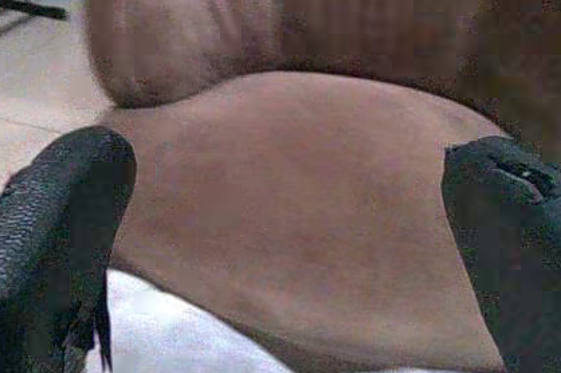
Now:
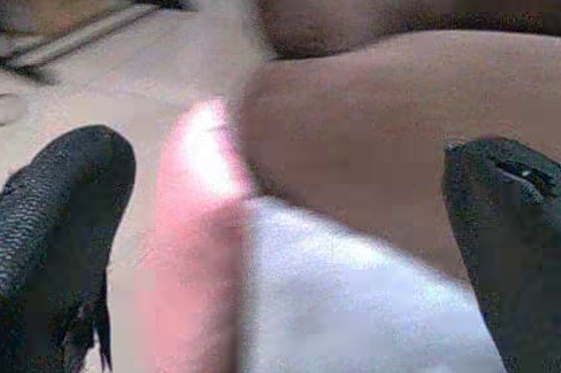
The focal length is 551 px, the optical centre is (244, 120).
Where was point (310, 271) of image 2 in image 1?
[117, 330]
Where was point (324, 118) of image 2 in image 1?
[144, 179]
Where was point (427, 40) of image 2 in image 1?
[252, 86]
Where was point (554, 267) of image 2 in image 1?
on the gripper
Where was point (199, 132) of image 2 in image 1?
hidden
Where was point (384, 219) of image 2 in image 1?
[185, 275]
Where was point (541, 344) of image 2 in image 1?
on the gripper
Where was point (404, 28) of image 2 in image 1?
[235, 72]
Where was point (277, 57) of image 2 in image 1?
[116, 106]
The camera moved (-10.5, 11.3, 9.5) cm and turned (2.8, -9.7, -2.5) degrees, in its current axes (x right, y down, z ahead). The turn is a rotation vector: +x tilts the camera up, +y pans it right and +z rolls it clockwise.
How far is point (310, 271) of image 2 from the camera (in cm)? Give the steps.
Match in image 1: (117, 330)
Lens distortion: small
Corrected for the turn = (117, 330) rotated by (-2.8, 9.7, 2.5) degrees = (201, 352)
Shift in x = 201 - 310 = -109 px
Pixels from centre = 201 - 244 = -43 px
Depth = (focal length * move right - pixels from centre * move ahead) / shift = (551 * (-10.5) - (-43) * 9.5) / (-109) = (-5785.5 - (-408.5)) / (-109) = -5377 / (-109) = 49.3 cm
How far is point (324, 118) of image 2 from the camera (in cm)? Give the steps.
Match in image 1: (144, 179)
Lens distortion: small
Corrected for the turn = (144, 179) rotated by (-2.8, 9.7, 2.5) degrees = (235, 203)
Shift in x = 235 - 324 = -89 px
Pixels from centre = 235 - 244 = -9 px
Depth = (focal length * move right - pixels from centre * move ahead) / shift = (551 * (-10.5) - (-9) * 9.5) / (-89) = (-5785.5 - (-85.5)) / (-89) = -5700 / (-89) = 64.0 cm
